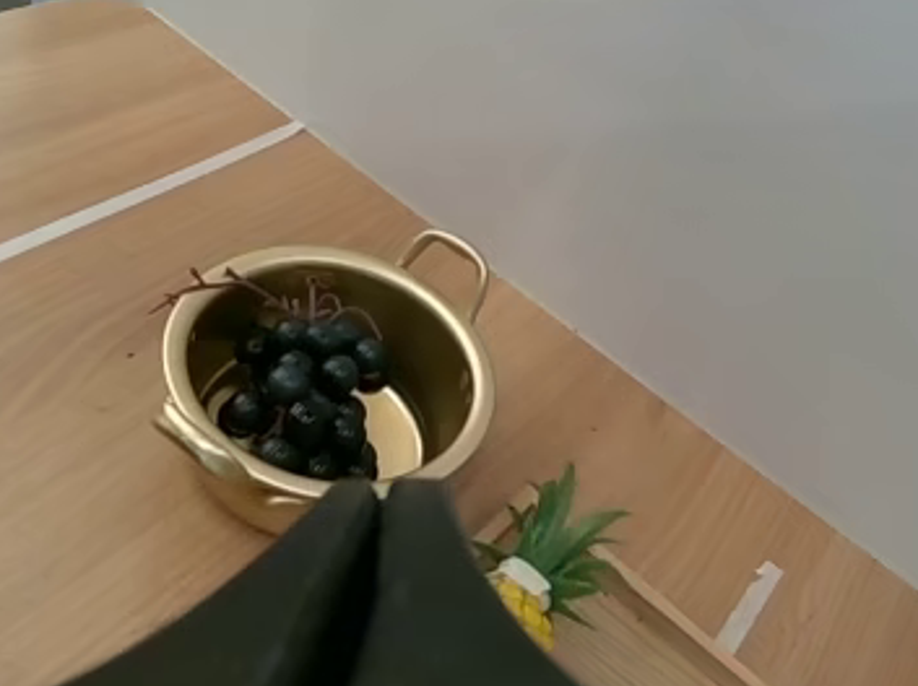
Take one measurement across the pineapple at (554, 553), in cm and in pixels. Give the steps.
Real span ≈ 6.2 cm
Opposite edges: (510, 512), (598, 593)
Apparent span = √((598 - 510)² + (593 - 512)²) = 120 px
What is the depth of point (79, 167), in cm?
65.8
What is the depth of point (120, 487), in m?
0.494
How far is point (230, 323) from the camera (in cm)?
53.3
